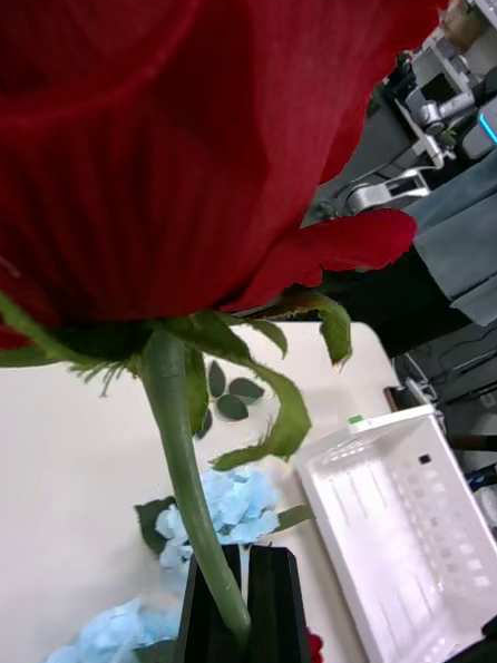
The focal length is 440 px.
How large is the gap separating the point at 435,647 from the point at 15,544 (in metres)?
0.60

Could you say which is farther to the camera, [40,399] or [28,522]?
[40,399]

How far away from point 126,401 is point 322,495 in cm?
29.5

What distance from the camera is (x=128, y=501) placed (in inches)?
18.38

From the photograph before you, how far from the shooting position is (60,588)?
389 mm

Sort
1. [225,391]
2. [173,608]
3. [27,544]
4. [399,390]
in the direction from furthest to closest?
[399,390]
[225,391]
[173,608]
[27,544]

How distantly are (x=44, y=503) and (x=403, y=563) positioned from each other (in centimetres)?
54.7

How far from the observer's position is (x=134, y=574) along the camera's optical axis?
434 millimetres

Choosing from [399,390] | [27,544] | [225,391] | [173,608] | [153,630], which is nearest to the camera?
[153,630]

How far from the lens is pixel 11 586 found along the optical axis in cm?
36.8

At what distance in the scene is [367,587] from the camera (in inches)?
23.66

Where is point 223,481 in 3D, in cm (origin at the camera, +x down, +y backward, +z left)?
(15.8, -45.5, 2.6)

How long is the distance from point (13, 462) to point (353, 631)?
1.569 feet

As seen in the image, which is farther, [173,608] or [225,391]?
[225,391]

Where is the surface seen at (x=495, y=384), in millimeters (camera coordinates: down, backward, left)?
(339, -2739, -1557)

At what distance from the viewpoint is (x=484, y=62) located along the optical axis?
5033 mm

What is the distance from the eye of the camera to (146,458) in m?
0.51

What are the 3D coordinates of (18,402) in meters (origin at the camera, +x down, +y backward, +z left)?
(0.074, -0.446, 0.238)

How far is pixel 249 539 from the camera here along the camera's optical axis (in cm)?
41.3

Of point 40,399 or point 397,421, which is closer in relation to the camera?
point 40,399

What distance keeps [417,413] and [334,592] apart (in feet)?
0.98

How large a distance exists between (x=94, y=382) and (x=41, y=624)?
0.793 feet

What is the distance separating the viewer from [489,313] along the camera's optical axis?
3.633 feet
